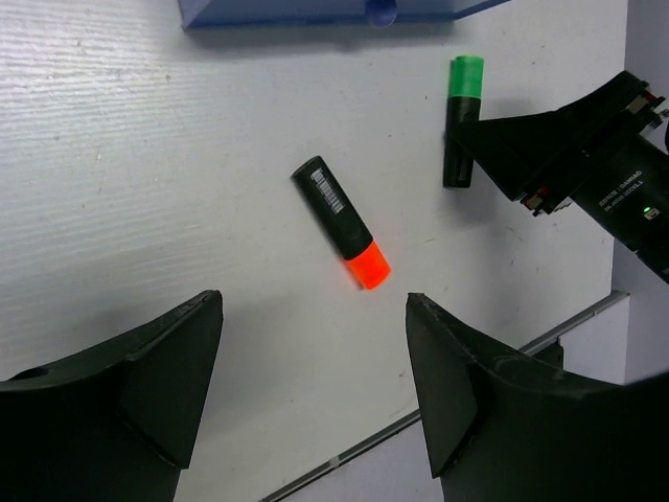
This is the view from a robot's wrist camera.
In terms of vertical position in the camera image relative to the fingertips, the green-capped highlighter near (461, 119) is further up.
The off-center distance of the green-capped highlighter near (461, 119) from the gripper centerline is 4 inches to the right.
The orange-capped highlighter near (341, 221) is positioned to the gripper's right.
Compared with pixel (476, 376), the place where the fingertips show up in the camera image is higher.
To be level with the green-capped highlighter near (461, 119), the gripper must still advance 9 inches.
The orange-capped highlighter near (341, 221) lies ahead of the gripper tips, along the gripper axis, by 5 inches.
